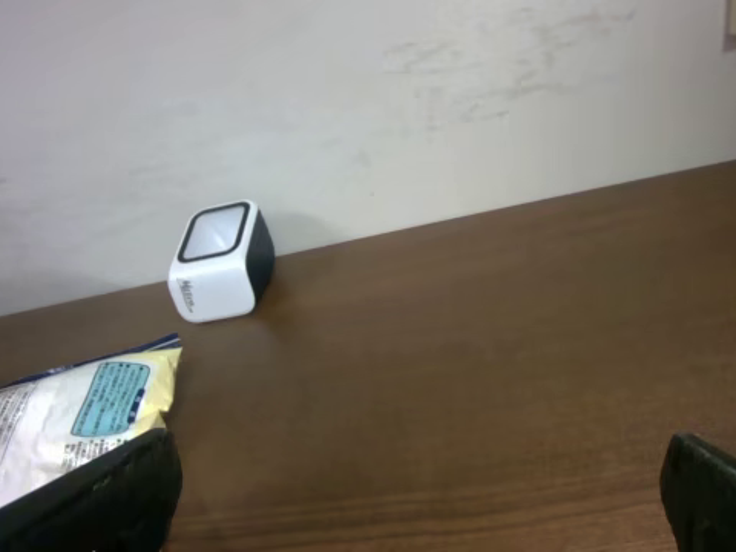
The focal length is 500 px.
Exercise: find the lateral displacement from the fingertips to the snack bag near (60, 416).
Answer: Left 245 mm.
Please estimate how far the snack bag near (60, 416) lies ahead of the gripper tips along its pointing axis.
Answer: 191 mm.
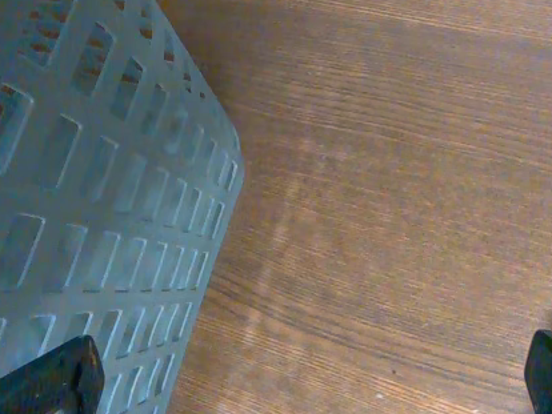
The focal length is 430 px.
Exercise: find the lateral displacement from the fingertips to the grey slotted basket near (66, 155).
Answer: Left 91 mm.
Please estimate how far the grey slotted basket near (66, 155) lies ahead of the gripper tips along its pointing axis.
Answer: 77 mm.
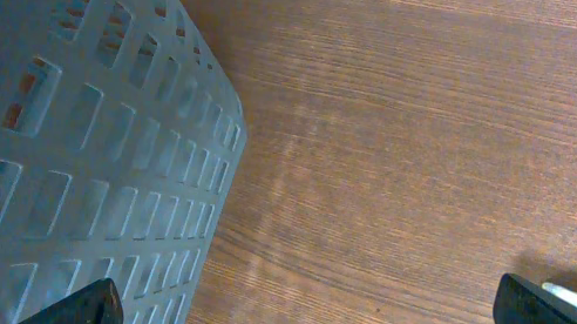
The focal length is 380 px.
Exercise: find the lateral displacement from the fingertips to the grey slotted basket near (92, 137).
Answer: Left 93 mm.
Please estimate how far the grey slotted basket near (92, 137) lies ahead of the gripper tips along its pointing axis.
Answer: 78 mm.
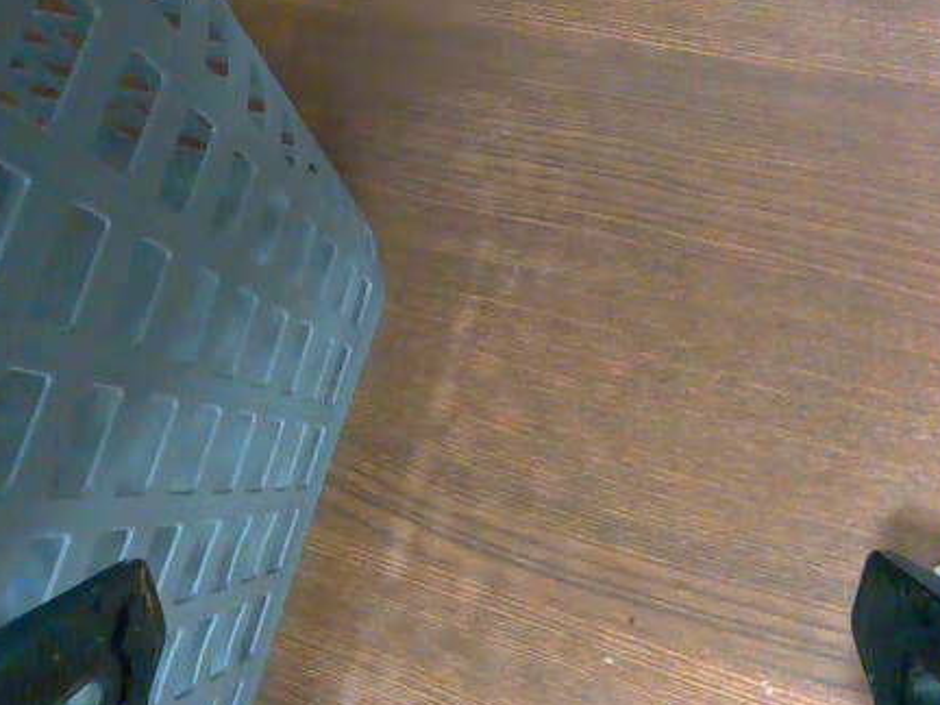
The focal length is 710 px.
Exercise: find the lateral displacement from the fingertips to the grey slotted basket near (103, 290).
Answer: Left 94 mm.
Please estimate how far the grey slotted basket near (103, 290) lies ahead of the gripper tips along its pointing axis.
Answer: 80 mm.
